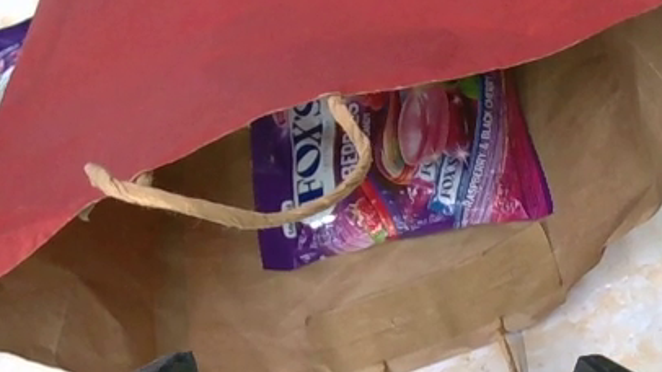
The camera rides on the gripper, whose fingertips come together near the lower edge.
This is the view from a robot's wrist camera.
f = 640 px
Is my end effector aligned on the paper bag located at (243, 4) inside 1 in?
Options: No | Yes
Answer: No
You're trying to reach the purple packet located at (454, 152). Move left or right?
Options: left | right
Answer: right
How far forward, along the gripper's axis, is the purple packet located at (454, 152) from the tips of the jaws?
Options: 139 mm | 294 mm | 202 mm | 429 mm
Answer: 202 mm
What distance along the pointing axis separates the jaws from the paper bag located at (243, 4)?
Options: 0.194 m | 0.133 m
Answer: 0.194 m
